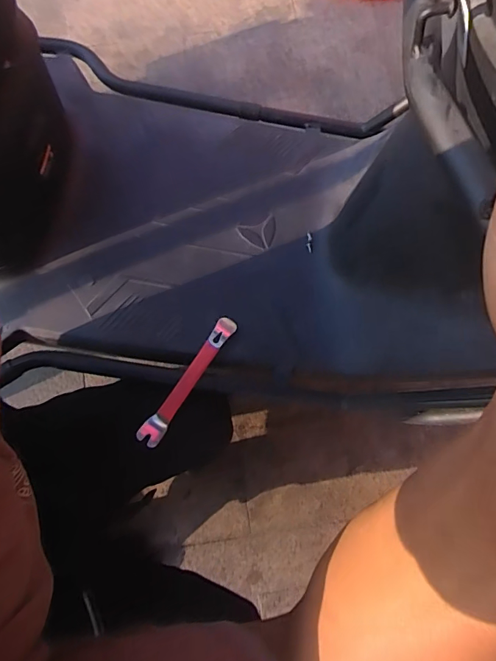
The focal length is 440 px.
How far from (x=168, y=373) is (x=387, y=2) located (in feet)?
3.70

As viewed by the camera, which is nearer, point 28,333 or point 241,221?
point 28,333

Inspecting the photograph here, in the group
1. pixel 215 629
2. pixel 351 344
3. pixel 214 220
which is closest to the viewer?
pixel 215 629

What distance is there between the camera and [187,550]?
2.725 ft

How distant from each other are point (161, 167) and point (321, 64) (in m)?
0.67

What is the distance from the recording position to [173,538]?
839 mm

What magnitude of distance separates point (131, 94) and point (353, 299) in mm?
506

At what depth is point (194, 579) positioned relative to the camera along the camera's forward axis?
22.60 inches

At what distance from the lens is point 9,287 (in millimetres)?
596

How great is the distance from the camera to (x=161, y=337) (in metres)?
0.60

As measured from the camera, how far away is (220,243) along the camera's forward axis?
64.9 cm

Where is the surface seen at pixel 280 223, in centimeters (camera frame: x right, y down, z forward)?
(4.9, -16.0, 66.5)

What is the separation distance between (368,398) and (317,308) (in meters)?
0.14

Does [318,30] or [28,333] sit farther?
[318,30]

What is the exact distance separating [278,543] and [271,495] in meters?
0.09

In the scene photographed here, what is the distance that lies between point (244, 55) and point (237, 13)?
126mm

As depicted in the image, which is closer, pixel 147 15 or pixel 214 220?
pixel 214 220

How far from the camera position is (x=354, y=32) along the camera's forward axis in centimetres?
111.5

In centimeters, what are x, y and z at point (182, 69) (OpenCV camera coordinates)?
(-16.0, -64.0, 108.7)

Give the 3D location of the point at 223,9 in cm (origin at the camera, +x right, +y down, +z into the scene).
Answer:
(-6.1, -81.2, 112.1)

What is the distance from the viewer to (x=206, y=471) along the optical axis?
0.88 meters

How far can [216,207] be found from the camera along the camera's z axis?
663 mm

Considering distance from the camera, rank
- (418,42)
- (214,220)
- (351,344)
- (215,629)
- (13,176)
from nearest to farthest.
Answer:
(215,629) → (418,42) → (13,176) → (351,344) → (214,220)
